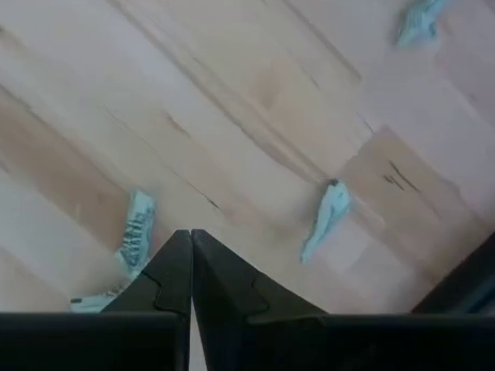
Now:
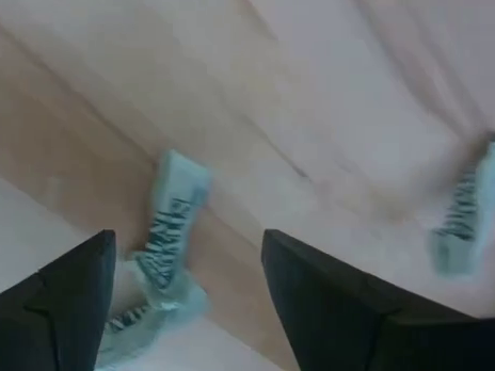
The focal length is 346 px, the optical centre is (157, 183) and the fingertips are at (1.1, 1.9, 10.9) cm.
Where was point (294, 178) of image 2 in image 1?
[209, 205]
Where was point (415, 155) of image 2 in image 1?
[285, 193]
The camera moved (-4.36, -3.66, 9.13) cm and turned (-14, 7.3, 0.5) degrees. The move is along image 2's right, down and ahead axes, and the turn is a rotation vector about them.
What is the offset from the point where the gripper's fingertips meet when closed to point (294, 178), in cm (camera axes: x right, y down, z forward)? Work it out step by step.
In image 1: (209, 205)
Lens distortion: small
Without the rotation = (209, 205) rotated by (14, -7.3, -0.5) degrees = (165, 120)
Parallax in x = 165 − 294 = -129 px
Pixels from centre = 165 − 157 = 8 px
Depth = (focal length × move right − pixels from centre × move ahead) / parallax = (346 × (-4.36) − 8 × 9.13) / (-129) = (-1508.56 − 73.04) / (-129) = -1581.6 / (-129) = 12.3 cm
Right of the camera = (x − centre x) × depth / focal length = (294 − 157) × 12.3 / 346 = 4.9 cm
Down from the camera = (y − centre y) × depth / focal length = (178 − 183) × 12.3 / 346 = -0.2 cm
From the fingertips = (right, down, depth) − fingertips = (4.9, -0.2, 12.3) − (1.1, 1.9, 10.9) = (3.8, -2.1, 1.4) cm
Would the fingertips close on that exact spot? no
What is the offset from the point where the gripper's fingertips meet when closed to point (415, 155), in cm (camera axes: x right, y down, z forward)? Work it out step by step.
In image 1: (285, 193)
Lens distortion: small
Without the rotation = (285, 193) rotated by (14, -7.3, -0.5) degrees = (239, 107)
Parallax in x = 239 − 415 = -176 px
Pixels from centre = 239 − 157 = 82 px
Depth = (focal length × move right − pixels from centre × move ahead) / parallax = (346 × (-4.36) − 82 × 9.13) / (-176) = (-1508.56 − 748.66) / (-176) = -2257.22 / (-176) = 12.8 cm
Right of the camera ≈ 9.7 cm
Down from the camera ≈ -1.1 cm
From the fingertips = (right, down, depth) − fingertips = (9.7, -1.1, 12.8) − (1.1, 1.9, 10.9) = (8.6, -3.0, 1.9) cm
Would the fingertips close on that exact spot? no
